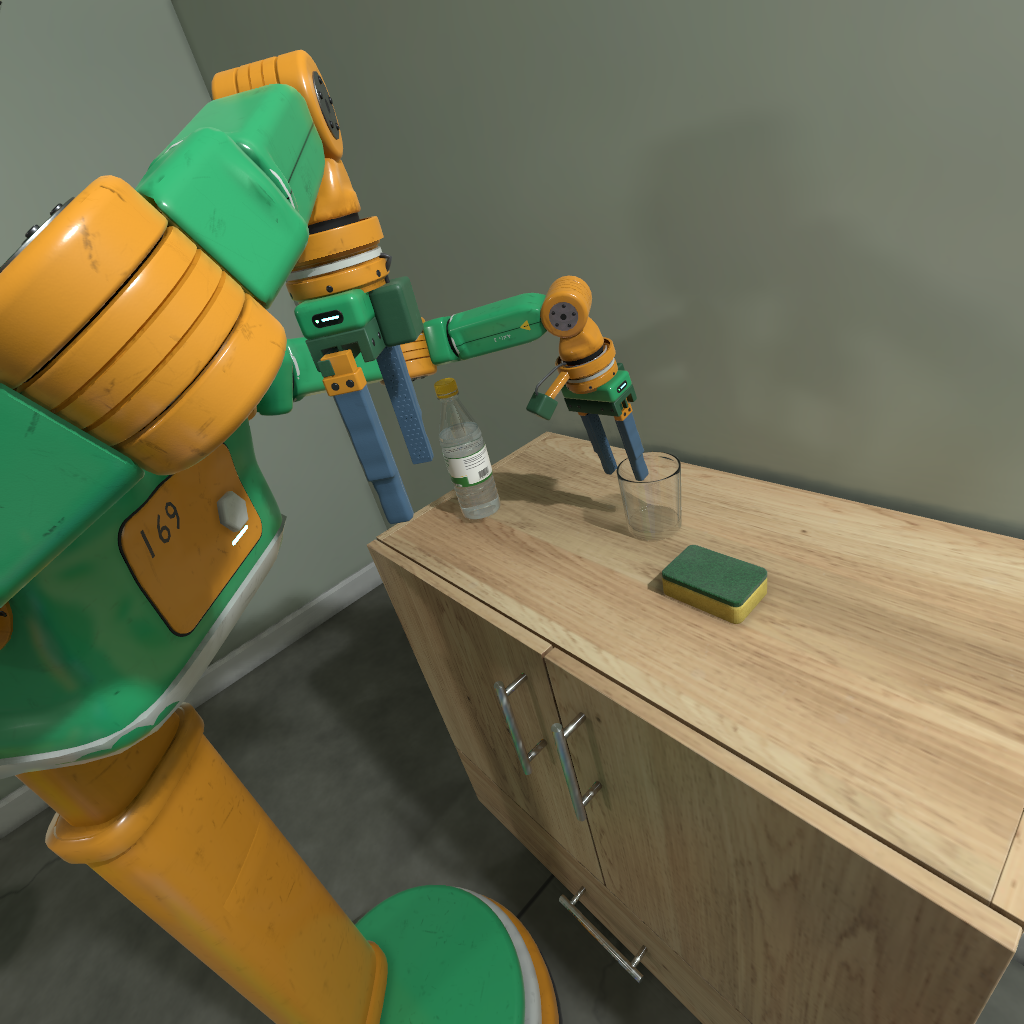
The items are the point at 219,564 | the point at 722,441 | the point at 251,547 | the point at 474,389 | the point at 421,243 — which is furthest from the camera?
the point at 474,389

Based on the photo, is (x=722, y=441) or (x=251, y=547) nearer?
(x=251, y=547)

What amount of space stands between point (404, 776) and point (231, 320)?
4.862 ft

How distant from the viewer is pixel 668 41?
2.040 ft

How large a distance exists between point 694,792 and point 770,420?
48.9 centimetres

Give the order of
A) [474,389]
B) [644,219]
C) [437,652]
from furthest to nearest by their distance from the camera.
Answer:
[474,389]
[437,652]
[644,219]

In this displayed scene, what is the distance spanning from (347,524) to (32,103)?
1324mm

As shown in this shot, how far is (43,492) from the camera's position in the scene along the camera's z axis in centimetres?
18.0

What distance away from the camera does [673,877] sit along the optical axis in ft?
2.15

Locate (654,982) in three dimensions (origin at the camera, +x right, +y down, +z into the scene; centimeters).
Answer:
(25.1, 82.7, 98.8)

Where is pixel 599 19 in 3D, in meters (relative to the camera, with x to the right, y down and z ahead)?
(0.103, -0.581, 0.663)

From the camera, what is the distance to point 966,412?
59.3cm

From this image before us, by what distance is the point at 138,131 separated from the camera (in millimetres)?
1377

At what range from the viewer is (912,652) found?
51.2 cm

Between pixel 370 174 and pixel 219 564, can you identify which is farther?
pixel 370 174

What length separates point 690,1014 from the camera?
94.3 centimetres

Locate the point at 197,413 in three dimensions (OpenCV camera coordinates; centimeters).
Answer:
(-9.8, -3.1, 17.5)

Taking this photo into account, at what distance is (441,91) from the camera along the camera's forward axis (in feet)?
2.92

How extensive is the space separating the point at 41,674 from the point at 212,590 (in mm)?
110

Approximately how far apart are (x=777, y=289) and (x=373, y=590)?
5.942 ft

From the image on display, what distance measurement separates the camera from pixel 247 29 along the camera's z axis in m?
1.19

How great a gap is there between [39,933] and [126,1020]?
15.17 inches

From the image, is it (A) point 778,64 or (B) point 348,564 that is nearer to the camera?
(A) point 778,64
